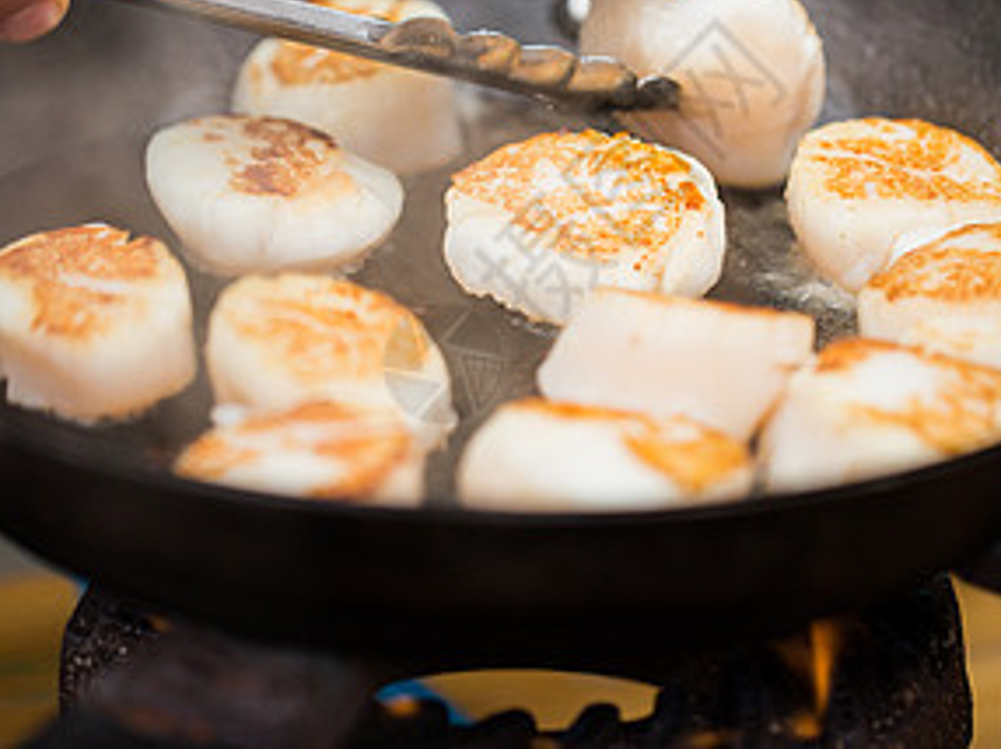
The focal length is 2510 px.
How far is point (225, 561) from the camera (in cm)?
38.4
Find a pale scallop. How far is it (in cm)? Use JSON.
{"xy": [596, 460], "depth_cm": 40.0}
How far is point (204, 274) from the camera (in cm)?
48.5
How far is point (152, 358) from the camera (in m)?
0.441
